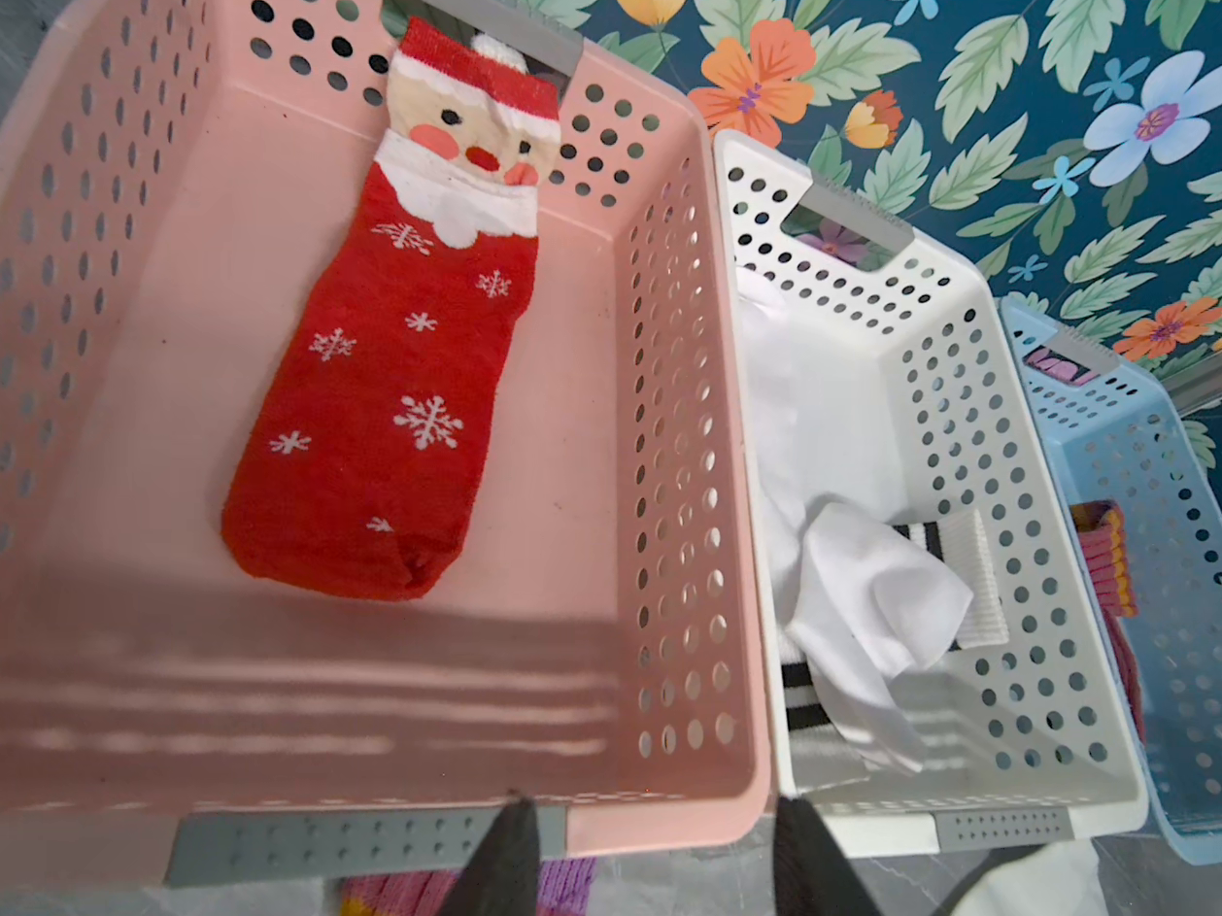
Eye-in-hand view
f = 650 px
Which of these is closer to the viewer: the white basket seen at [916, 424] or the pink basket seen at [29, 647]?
The pink basket.
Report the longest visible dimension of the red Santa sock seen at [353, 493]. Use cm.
22.1 cm.
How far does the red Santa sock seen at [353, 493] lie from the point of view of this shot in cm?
23.2 cm.
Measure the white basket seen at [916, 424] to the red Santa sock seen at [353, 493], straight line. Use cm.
34.0 cm.
